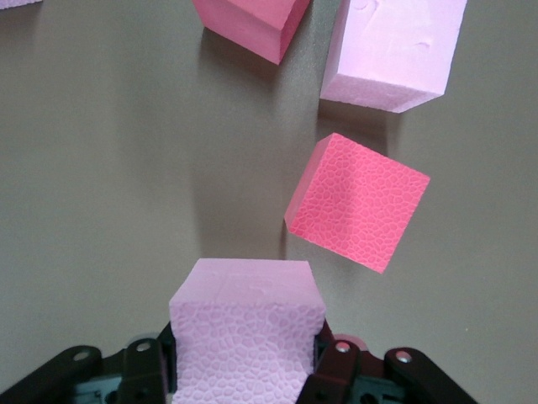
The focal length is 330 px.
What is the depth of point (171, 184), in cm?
23.8
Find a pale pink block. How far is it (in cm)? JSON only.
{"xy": [247, 317], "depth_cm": 12.4}
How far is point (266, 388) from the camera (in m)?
0.129
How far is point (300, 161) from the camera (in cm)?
23.7
